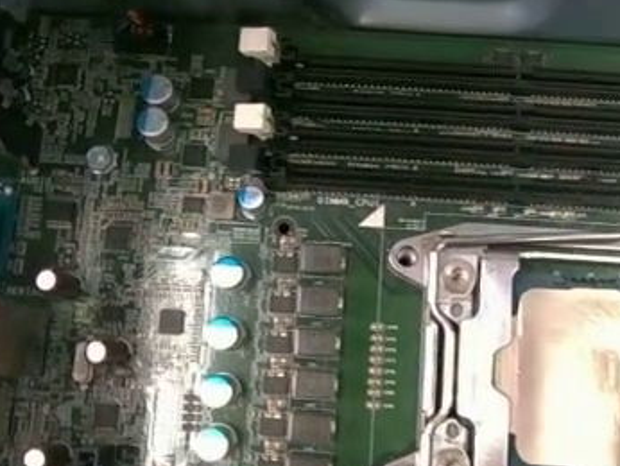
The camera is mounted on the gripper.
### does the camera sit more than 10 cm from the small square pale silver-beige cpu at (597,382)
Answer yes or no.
Yes.

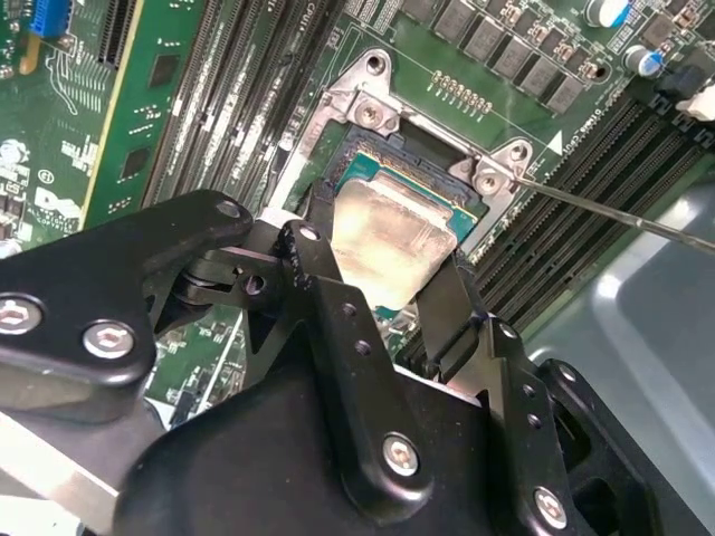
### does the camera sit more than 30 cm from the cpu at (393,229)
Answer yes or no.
No.

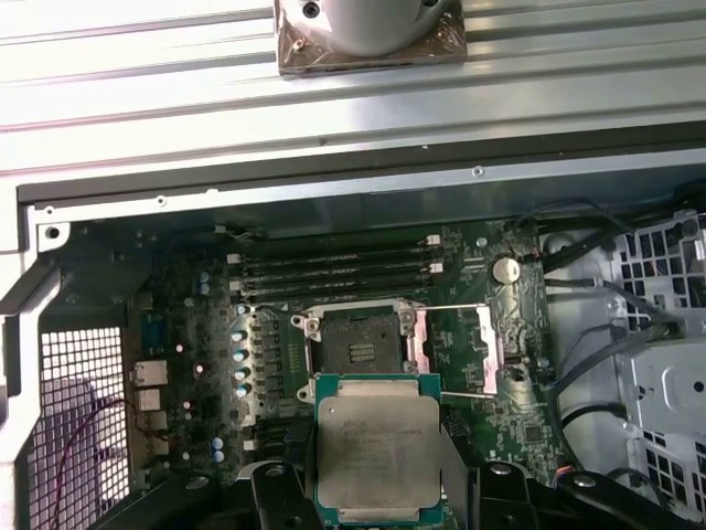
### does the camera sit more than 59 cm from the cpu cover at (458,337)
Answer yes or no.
No.

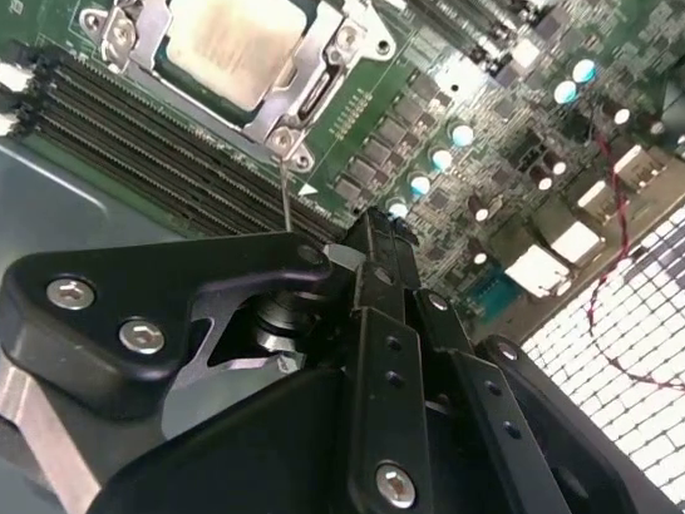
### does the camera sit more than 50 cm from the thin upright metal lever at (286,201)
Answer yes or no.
No.

